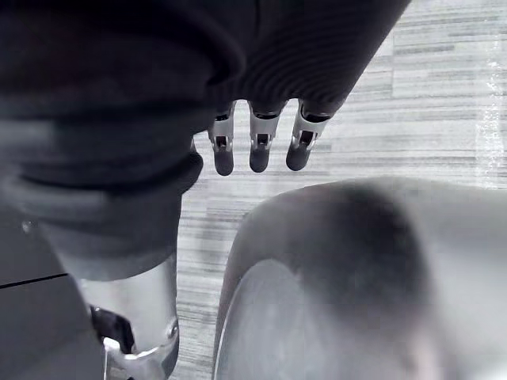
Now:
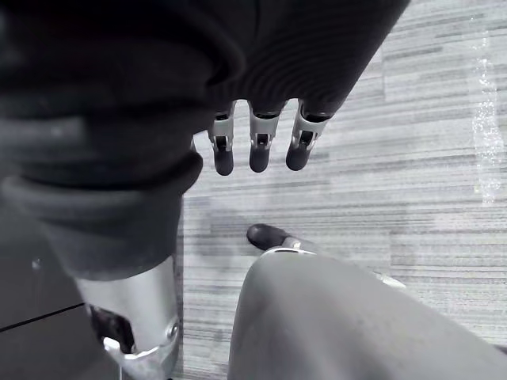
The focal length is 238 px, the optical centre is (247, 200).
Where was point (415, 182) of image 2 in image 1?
[414, 180]
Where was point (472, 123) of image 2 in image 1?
[475, 125]
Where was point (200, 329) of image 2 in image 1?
[188, 311]
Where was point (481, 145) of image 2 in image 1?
[482, 148]
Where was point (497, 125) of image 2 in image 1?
[499, 130]
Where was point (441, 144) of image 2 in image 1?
[443, 144]
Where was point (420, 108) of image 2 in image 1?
[426, 106]
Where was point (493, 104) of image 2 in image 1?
[498, 108]
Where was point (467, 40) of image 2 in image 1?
[479, 42]
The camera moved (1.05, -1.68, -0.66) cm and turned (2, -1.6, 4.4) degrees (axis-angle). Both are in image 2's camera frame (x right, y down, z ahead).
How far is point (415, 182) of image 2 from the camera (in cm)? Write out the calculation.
In image 1: (414, 180)
Lens distortion: small
With the camera's turn undone = (414, 180) rotated by (-2, 1.6, -4.4) degrees = (422, 175)
Disparity in x = 422 − 415 = 7 px, too small to triangulate
Estimated depth ≈ 55.2 cm
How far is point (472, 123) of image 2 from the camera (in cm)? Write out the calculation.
In image 1: (475, 125)
Lens distortion: small
With the camera's turn undone = (475, 125) rotated by (-2, 1.6, -4.4) degrees = (479, 114)
Disparity in y = 114 − 123 = -9 px, too small to triangulate
Estimated depth ≈ 52.7 cm
